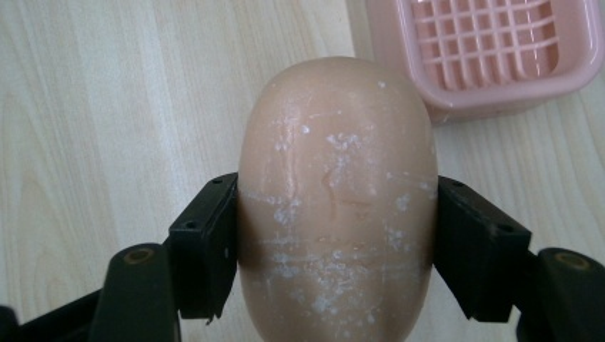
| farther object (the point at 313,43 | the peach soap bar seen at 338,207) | the point at 313,43 |
